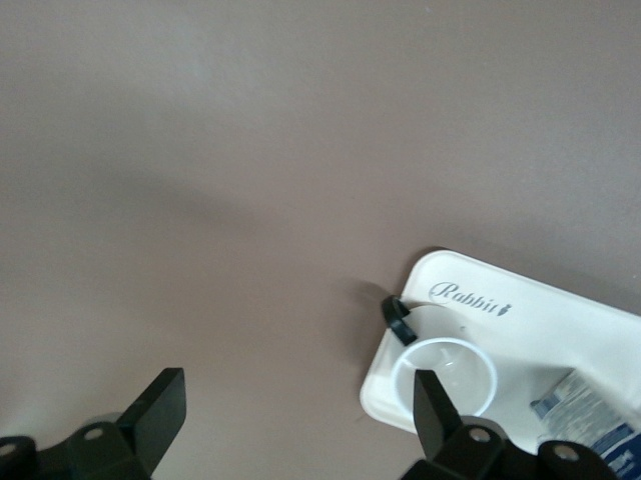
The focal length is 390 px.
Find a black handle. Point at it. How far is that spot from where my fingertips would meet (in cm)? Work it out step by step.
Where the fingertips would meet: at (299, 390), depth ≈ 16.4 cm
Black handle: at (393, 307), depth ≈ 37.2 cm
Ahead = object depth − fingertip depth = 37.2 − 16.4 = 20.8 cm
Right of the fingertips ≈ 7.7 cm
Down from the fingertips ≈ -0.2 cm
Straight-line distance = √(ahead² + right² + down²) = √(20.8² + 7.7² + (-0.2)²) = 22.2 cm
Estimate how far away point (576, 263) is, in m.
0.40
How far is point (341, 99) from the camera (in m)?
0.39
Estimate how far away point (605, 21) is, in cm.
34.7
